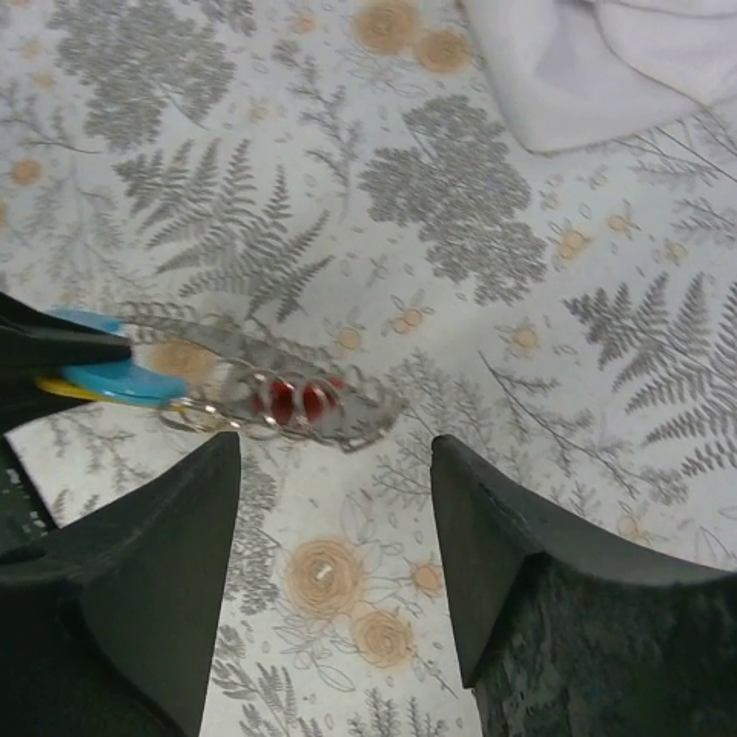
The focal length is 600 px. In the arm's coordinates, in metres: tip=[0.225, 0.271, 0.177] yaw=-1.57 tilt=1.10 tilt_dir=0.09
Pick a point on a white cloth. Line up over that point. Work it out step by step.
White cloth: at (585, 72)
Where the gripper would land: (396, 480)
Error right in the image ≈ 0.109 m
Error up in the image ≈ 0.214 m
Image right, in the arm's axes = (cos(yaw), sin(yaw)) = (cos(-1.57), sin(-1.57)) = (0.001, -1.000)
Image up, in the arm's axes = (-sin(yaw), cos(yaw)) = (1.000, 0.001)
Move = error right × image right + error up × image up = 0.109 × (0.001, -1.000) + 0.214 × (1.000, 0.001) = (0.214, -0.109) m
New position = tip + move = (0.225, 0.271) + (0.214, -0.109) = (0.439, 0.162) m
Length of the move = √(0.214² + (-0.109)²) = 0.240 m
Lined up before the move (within 0.02 m)? 0.240 ≥ 0.02, so no
